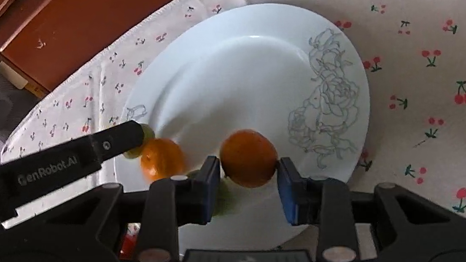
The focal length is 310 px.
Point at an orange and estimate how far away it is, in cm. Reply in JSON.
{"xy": [249, 156], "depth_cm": 13.5}
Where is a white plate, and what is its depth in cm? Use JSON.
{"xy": [277, 70], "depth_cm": 23.3}
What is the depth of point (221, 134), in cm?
22.3
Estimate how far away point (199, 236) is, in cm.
18.0
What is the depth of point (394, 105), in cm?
18.3
